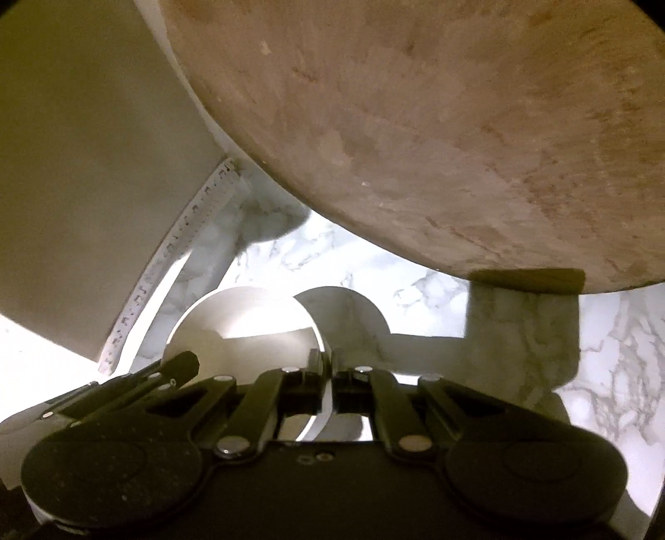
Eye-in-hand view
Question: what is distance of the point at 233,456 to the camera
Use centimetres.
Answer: It's about 5.2 centimetres away.

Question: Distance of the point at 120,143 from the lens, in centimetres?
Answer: About 18.4 centimetres.

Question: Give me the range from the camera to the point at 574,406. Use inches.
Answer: That's 6.5 inches.

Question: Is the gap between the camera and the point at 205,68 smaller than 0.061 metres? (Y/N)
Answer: N

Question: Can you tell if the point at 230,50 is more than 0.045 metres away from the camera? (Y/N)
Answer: Y

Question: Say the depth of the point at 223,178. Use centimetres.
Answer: Estimated at 29.0 centimetres.

